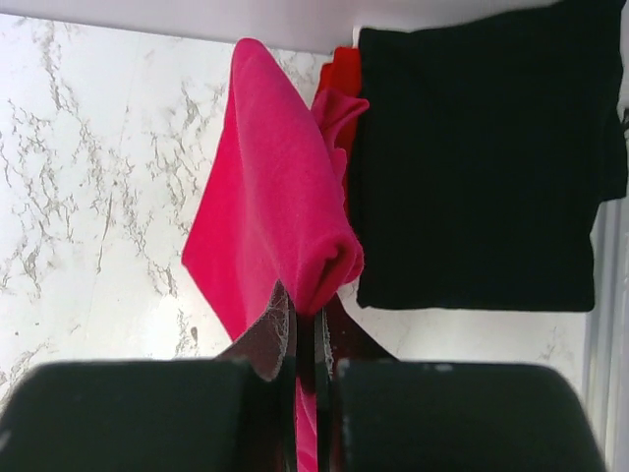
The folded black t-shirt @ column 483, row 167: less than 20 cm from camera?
no
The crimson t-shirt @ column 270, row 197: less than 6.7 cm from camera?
no
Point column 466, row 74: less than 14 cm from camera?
no
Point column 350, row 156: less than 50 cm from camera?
yes
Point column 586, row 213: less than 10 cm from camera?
no
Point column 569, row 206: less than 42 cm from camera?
yes
